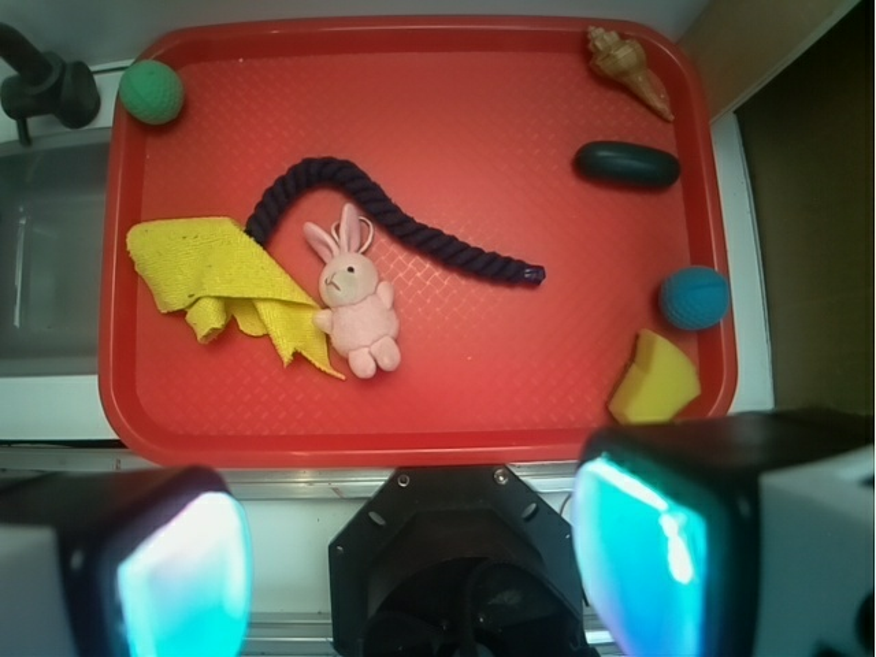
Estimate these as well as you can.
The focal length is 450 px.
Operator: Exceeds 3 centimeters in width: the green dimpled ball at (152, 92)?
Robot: yes
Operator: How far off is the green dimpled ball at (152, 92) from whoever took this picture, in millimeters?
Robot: 293 millimeters
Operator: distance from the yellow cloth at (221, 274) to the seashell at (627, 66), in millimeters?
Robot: 318 millimeters
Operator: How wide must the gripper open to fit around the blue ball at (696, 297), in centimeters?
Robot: 4.1 centimeters
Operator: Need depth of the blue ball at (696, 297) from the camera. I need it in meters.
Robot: 0.275 meters
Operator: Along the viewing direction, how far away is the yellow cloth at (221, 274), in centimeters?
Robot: 27.6 centimeters
